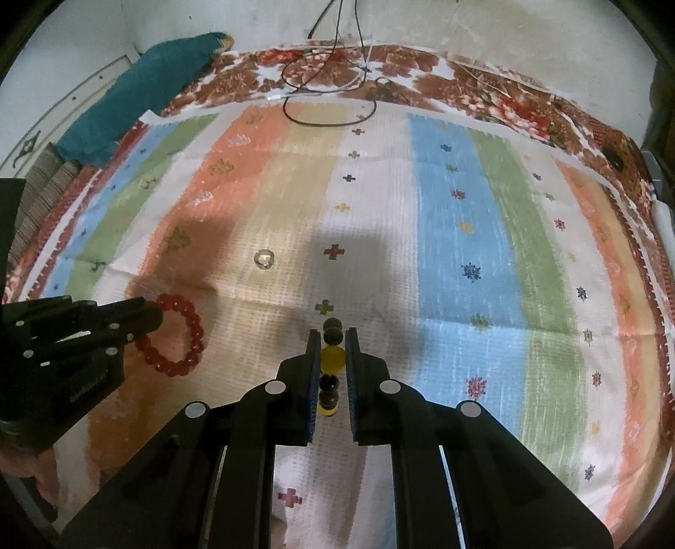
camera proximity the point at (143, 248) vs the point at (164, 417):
point at (164, 417)
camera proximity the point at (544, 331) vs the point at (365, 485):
point at (365, 485)
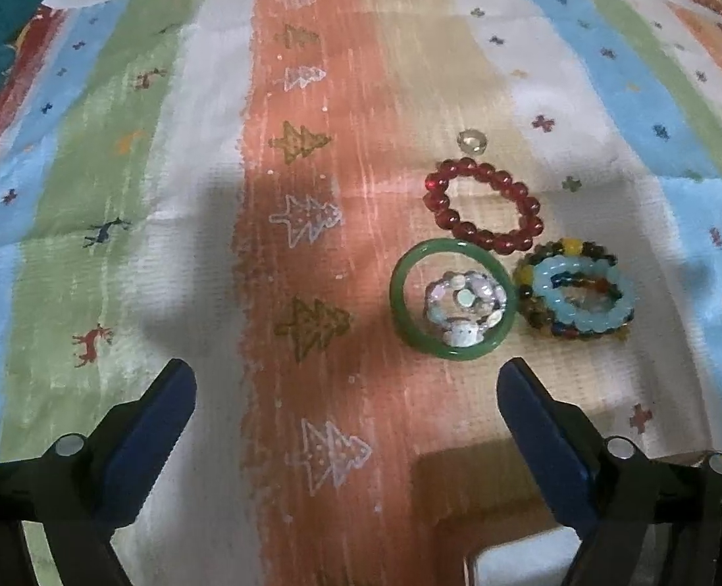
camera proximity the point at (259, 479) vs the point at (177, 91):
point at (259, 479)
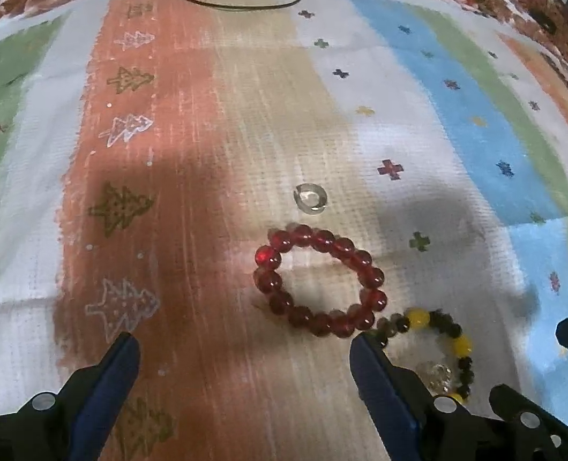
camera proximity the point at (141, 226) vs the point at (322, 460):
point at (322, 460)
